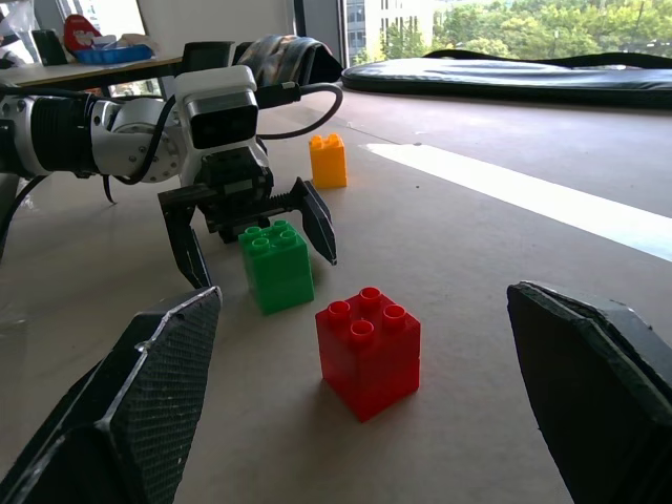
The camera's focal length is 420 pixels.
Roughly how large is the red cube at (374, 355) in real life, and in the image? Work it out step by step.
True size ≈ 4.7 cm
Edge pixels: (342, 301), (400, 398)
Size in the image = √((400 − 342)² + (398 − 301)²) = 113 px
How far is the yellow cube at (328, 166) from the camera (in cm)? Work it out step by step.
True size ≈ 4.5 cm
Edge pixels: (325, 137), (331, 187)
Size in the image = √((331 − 325)² + (187 − 137)²) = 50 px
Distance from the camera = focal length × true size ÷ size in the image = 420 × 4.5 ÷ 50 = 37.8 cm
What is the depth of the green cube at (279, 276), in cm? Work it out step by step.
True size ≈ 4.6 cm
Edge pixels: (268, 227), (287, 306)
Size in the image = √((287 − 268)² + (306 − 227)²) = 81 px
Distance from the camera = focal length × true size ÷ size in the image = 420 × 4.6 ÷ 81 = 23.9 cm
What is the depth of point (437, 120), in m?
0.54
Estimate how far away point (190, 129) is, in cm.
24.8
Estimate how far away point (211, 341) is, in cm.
9.6
